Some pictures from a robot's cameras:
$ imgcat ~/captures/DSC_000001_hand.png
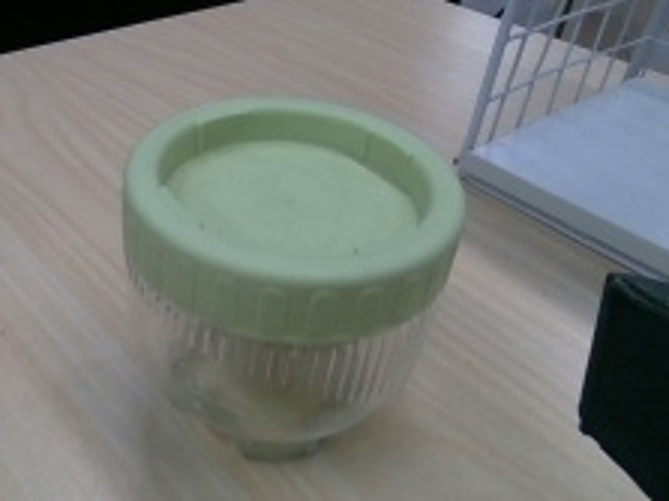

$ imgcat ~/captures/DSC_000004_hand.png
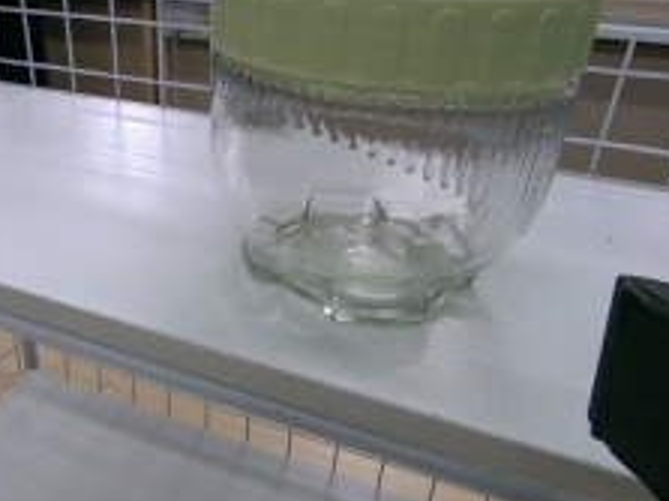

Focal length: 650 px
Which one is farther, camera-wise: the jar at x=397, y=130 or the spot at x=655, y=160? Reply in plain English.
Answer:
In terms of distance to the camera, between the jar at x=397, y=130 and the spot at x=655, y=160 the larger belongs to the spot at x=655, y=160.
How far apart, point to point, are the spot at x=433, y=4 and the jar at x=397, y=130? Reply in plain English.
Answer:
The straight-line distance between the spot at x=433, y=4 and the jar at x=397, y=130 is 2.3 cm.
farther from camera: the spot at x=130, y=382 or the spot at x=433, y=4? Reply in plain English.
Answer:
Of the spot at x=130, y=382 and the spot at x=433, y=4, the more remote from the camera is the spot at x=130, y=382.
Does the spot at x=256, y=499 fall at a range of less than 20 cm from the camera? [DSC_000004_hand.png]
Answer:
nope
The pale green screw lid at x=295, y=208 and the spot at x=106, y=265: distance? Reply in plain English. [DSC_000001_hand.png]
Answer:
Straight-line distance, the pale green screw lid at x=295, y=208 to the spot at x=106, y=265: 10.3 cm.
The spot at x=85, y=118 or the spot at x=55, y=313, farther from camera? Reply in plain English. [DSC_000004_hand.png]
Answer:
Out of the spot at x=85, y=118 and the spot at x=55, y=313, the one further from the camera is the spot at x=85, y=118.
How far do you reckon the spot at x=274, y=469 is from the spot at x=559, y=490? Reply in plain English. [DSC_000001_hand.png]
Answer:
A straight line from the spot at x=274, y=469 to the spot at x=559, y=490 would be 7.7 cm long.
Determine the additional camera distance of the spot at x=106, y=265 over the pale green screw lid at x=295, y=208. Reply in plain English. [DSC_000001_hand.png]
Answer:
Relative to the pale green screw lid at x=295, y=208, the spot at x=106, y=265 is further back by 7.0 cm.
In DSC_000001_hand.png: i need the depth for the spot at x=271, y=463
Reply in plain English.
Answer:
The camera is separated from the spot at x=271, y=463 by 17.8 cm.
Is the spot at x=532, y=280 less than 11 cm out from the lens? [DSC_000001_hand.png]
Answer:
nope
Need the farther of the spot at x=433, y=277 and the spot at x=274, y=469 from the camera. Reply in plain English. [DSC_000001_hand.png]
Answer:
Between the spot at x=433, y=277 and the spot at x=274, y=469, the one lying at greater depth is the spot at x=274, y=469.
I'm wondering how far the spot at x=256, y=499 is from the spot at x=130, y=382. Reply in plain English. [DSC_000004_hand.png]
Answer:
The Euclidean distance from the spot at x=130, y=382 to the spot at x=256, y=499 measures 11.9 cm.
